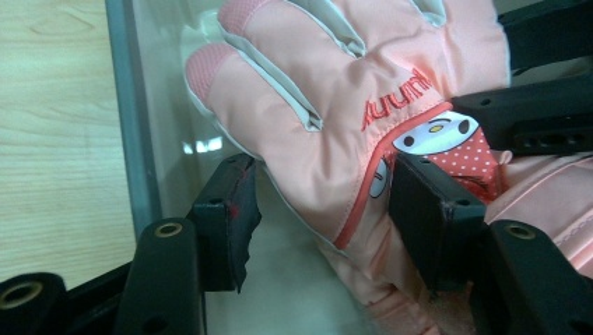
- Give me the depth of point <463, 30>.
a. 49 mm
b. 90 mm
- b
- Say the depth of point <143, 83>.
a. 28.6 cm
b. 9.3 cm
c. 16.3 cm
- b
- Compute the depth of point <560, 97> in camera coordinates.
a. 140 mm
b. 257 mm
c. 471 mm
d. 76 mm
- d
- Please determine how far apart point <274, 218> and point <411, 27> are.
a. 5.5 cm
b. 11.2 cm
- b
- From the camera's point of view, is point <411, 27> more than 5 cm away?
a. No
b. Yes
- b
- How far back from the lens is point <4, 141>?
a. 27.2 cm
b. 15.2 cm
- b
